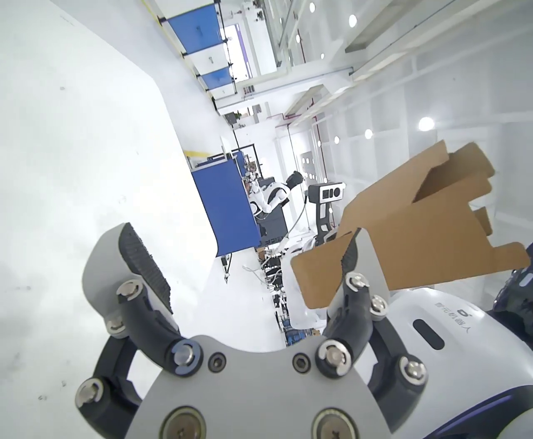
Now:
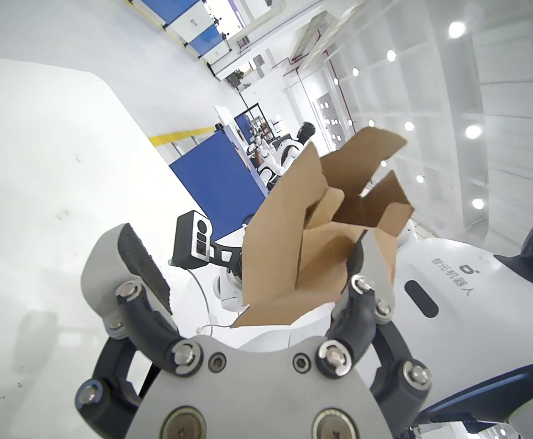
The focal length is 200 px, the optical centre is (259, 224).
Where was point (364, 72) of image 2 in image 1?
[344, 142]
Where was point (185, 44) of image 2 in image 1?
[197, 75]
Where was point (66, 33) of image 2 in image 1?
[96, 28]
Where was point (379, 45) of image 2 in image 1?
[360, 122]
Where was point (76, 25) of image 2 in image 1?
[106, 25]
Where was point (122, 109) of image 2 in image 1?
[167, 118]
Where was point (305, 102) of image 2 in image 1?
[290, 153]
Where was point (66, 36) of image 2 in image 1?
[95, 31]
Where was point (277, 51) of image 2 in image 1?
[274, 106]
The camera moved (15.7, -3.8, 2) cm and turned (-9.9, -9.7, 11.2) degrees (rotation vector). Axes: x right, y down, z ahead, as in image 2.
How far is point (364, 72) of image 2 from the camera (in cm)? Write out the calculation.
In image 1: (344, 142)
Lens distortion: too large to triangulate
Depth by eye: about 529.5 cm
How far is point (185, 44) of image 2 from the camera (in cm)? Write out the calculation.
In image 1: (197, 75)
Lens distortion: too large to triangulate
Depth by eye: about 471.0 cm
